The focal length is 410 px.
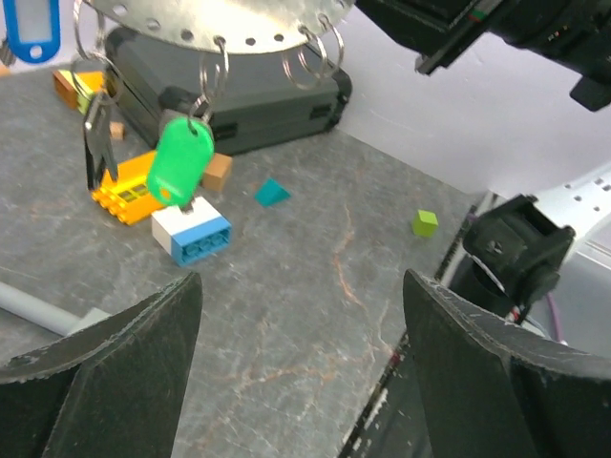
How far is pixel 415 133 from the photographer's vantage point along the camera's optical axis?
2.355ft

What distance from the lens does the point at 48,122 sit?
22.48 inches

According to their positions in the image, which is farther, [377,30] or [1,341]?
[377,30]

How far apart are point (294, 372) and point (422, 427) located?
0.402 feet

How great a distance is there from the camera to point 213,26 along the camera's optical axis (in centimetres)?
14.6

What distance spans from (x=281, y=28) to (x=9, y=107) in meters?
0.60

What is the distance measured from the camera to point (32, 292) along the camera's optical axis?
37.5 centimetres

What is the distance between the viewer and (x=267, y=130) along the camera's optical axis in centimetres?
61.6

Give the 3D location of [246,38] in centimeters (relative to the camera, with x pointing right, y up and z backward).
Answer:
(-2.1, 6.9, -15.0)

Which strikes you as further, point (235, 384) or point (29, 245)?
point (29, 245)

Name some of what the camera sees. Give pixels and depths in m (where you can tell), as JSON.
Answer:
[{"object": "blue tag", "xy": [32, 24]}, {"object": "yellow grid block", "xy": [120, 196], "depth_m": 0.488}, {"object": "green-headed key", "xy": [180, 163]}]

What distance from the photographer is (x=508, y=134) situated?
0.65 m

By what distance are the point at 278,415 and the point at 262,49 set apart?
29.3 centimetres

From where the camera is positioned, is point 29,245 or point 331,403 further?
point 29,245

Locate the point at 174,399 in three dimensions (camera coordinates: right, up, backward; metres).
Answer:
(-0.037, -0.048, -0.117)

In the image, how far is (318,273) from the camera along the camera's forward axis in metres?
0.47

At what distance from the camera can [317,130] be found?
70.5 cm

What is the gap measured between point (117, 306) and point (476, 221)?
13.87 inches
